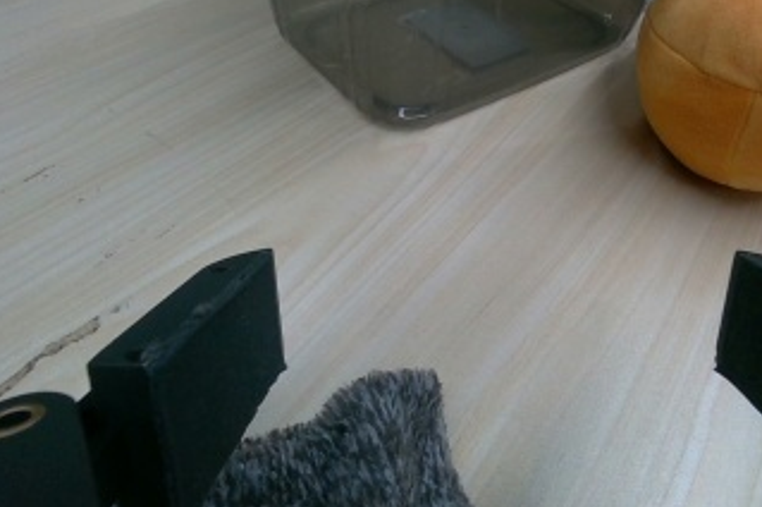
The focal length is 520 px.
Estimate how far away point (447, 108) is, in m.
0.255
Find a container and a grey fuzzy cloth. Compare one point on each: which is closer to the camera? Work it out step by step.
Container: pixel (431, 29), depth ≈ 21.3 cm
Grey fuzzy cloth: pixel (354, 467), depth ≈ 12.7 cm
Compare the depths: 12.7 < 21.3
Answer: grey fuzzy cloth
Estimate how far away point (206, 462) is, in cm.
7.0
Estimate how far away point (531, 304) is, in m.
0.196
